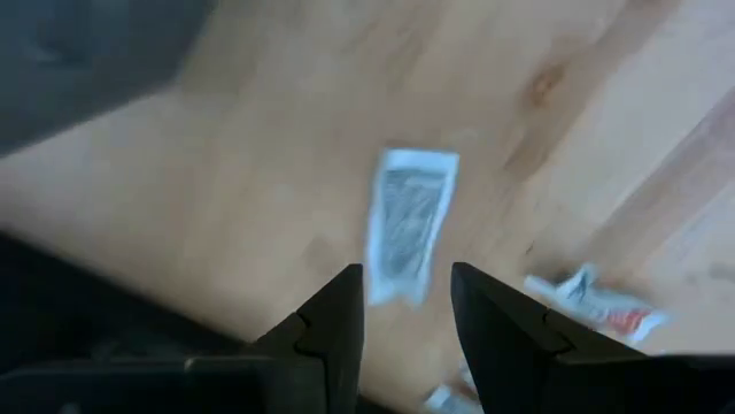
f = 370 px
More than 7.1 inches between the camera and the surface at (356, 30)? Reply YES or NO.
NO
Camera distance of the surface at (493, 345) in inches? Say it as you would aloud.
Three inches
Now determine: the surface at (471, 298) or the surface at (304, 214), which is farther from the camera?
The surface at (304, 214)
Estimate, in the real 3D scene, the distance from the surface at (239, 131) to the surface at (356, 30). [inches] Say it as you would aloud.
Two inches
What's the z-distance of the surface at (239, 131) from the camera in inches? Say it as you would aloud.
Five inches
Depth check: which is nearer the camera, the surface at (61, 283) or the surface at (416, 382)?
The surface at (61, 283)
